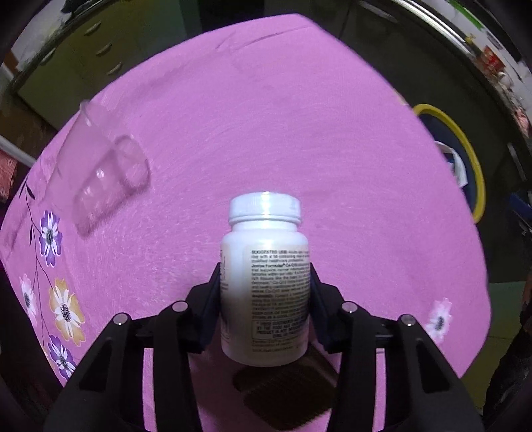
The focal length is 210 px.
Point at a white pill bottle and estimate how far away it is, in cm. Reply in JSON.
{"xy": [266, 233], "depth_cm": 8.8}
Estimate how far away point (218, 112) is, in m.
0.154
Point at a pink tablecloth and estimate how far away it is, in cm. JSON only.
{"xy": [266, 116], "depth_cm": 15.5}
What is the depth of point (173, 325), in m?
0.063
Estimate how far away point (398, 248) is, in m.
0.139
